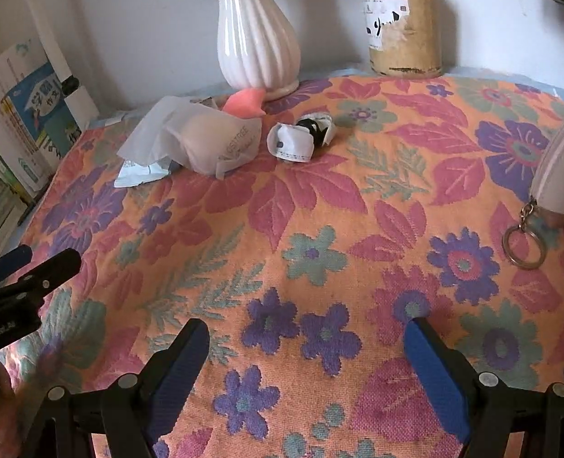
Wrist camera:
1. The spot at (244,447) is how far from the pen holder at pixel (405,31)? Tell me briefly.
I'd say 374 millimetres.
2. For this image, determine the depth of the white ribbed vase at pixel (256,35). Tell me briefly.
Somewhere near 238 millimetres.
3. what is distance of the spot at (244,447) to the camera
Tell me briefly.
92 millimetres.
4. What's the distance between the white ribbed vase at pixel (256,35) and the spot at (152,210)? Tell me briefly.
That's roughly 197 millimetres.
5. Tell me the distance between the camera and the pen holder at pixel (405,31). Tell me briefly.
I'd say 234 millimetres.
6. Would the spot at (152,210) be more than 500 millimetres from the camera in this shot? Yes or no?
no
